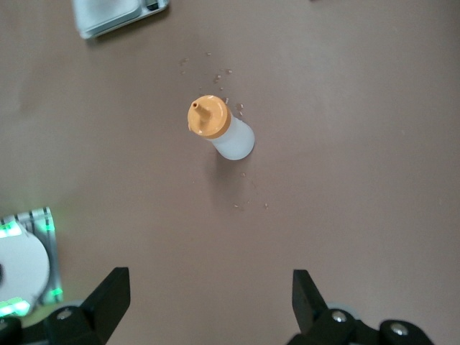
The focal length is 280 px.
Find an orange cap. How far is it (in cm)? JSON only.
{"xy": [210, 116], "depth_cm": 34.5}
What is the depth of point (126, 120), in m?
0.57
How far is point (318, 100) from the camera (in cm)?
47.9
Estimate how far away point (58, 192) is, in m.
0.59
